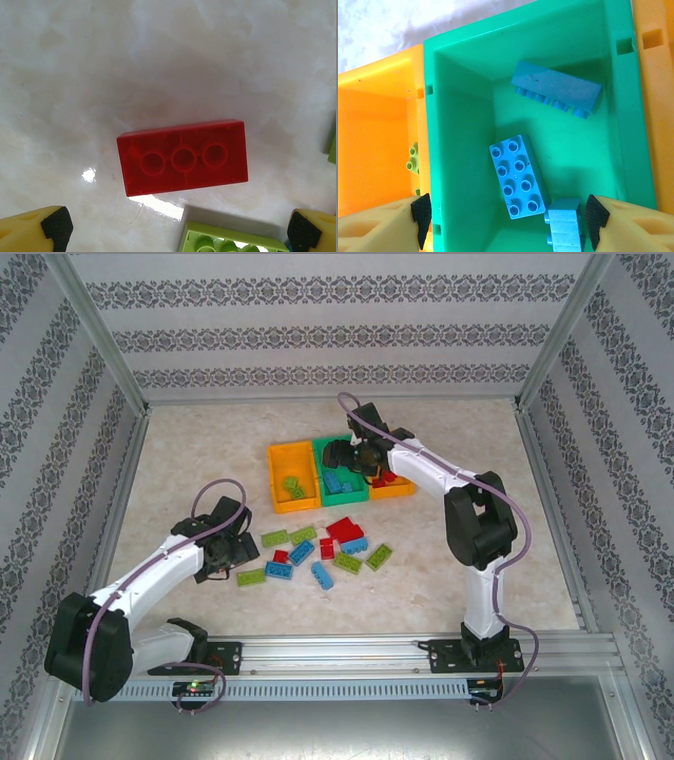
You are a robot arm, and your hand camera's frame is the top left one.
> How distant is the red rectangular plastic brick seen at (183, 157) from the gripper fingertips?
3 centimetres.
